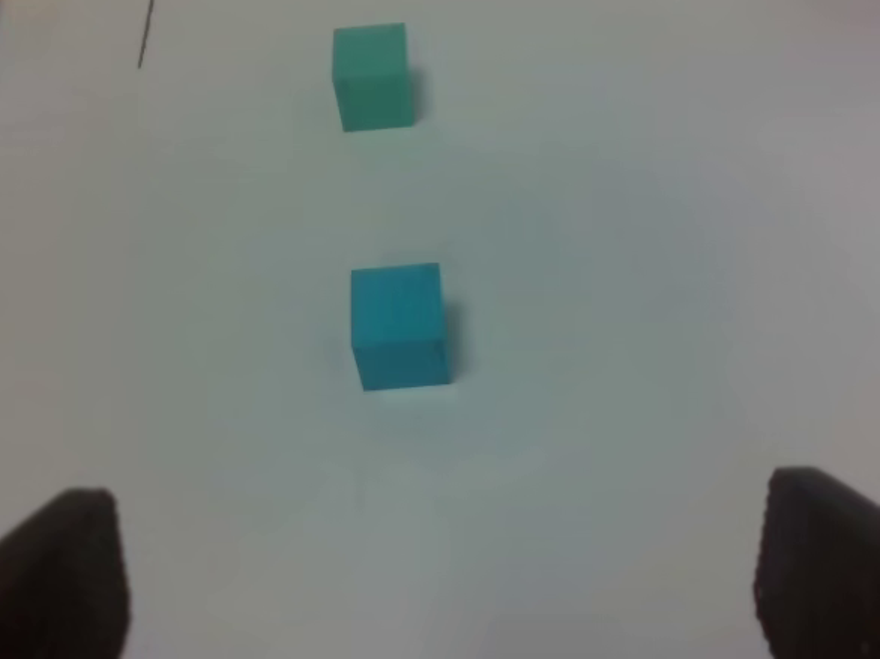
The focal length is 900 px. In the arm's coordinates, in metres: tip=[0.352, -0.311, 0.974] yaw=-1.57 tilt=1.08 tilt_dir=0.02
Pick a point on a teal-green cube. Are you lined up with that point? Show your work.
Teal-green cube: at (371, 74)
Going straight down, the gripper lands: below the image
Error right in the image ≈ -0.022 m
Error up in the image ≈ 0.348 m
Image right, in the arm's axes = (cos(yaw), sin(yaw)) = (cos(-1.57), sin(-1.57)) = (0.001, -1.000)
Image up, in the arm's axes = (-sin(yaw), cos(yaw)) = (1.000, 0.001)
Move = error right × image right + error up × image up = -0.022 × (0.001, -1.000) + 0.348 × (1.000, 0.001) = (0.348, 0.022) m
Target = tip + move = (0.352, -0.311) + (0.348, 0.022) = (0.700, -0.289) m
Distance to move = √(0.348² + 0.022²) = 0.349 m
Lined up (within 0.02 m)? 0.349 ≥ 0.02, so no
